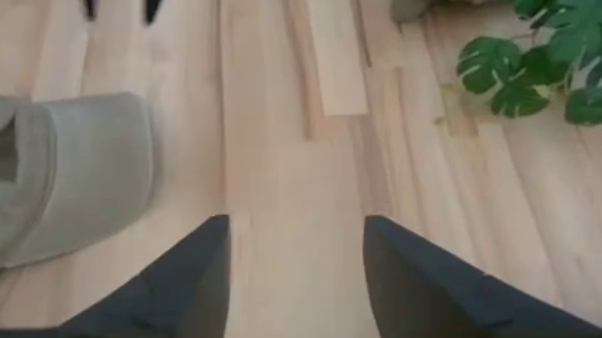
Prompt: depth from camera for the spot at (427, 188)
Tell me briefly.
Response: Close to 16.2 inches.

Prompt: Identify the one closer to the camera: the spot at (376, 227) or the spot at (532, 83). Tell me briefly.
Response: The spot at (376, 227) is closer to the camera.

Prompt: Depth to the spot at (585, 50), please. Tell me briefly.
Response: Approximately 15.0 inches.

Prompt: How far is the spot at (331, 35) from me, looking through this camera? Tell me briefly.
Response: Maybe 18.8 inches.

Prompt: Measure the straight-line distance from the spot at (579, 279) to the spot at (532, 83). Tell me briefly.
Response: approx 6.5 inches

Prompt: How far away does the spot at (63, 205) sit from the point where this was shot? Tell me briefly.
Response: Approximately 13.8 inches.

